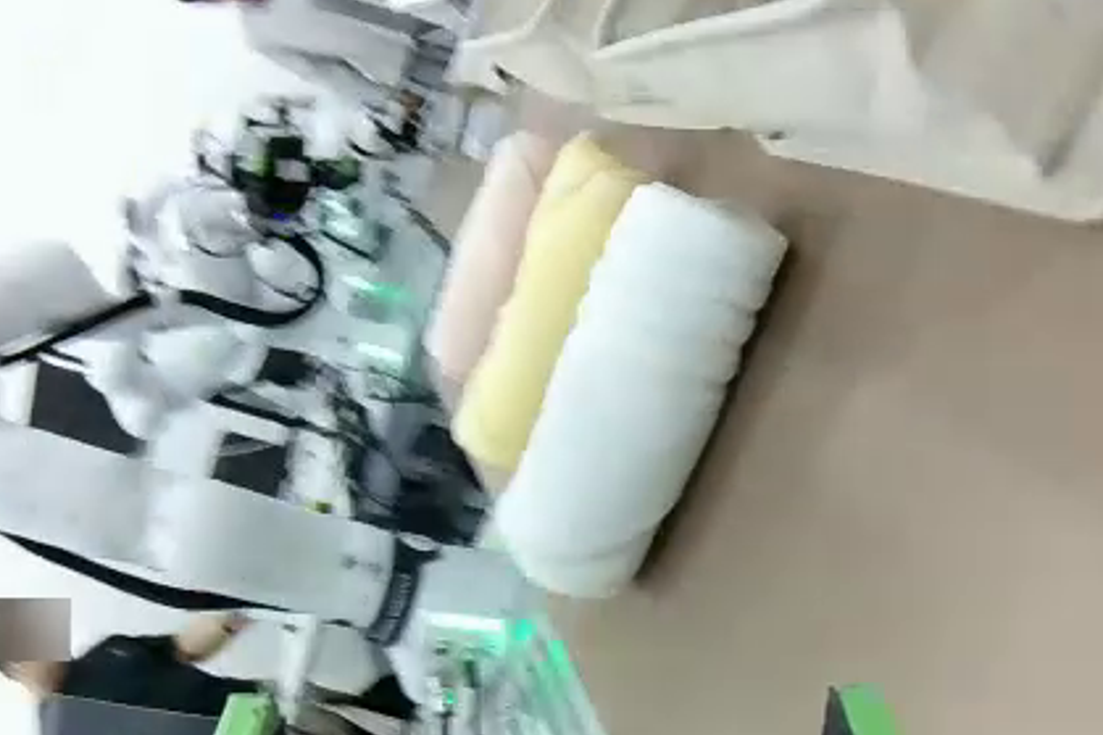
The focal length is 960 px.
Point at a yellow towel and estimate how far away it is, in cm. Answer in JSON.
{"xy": [588, 185], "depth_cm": 57.3}
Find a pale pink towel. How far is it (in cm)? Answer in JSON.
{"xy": [496, 225], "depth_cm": 75.9}
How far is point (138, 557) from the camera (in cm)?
88.2
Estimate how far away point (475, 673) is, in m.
1.016
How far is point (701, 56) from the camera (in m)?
0.347
